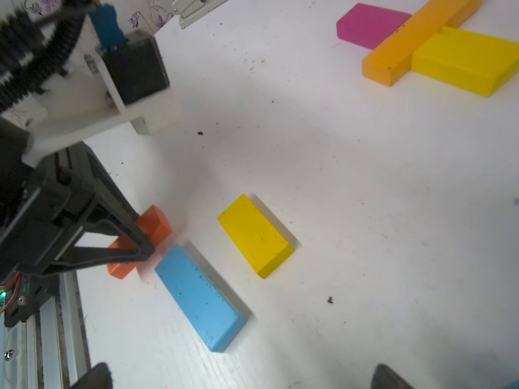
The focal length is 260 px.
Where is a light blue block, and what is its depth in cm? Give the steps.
Pixel: (216, 321)
Opposite edges: (183, 312), (213, 286)
Apparent size = √((213 - 183)² + (312 - 286)²) = 40 px
Actual size ≈ 2.8 cm
Distance = focal length × actual size / apparent size = 260 × 2.8 / 40 = 18.2 cm
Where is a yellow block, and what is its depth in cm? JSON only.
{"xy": [265, 248], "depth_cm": 18.3}
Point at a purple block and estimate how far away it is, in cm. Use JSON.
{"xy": [366, 26], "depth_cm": 23.6}
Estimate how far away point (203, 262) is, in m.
0.218
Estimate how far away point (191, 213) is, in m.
0.247
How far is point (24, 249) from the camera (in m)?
0.135
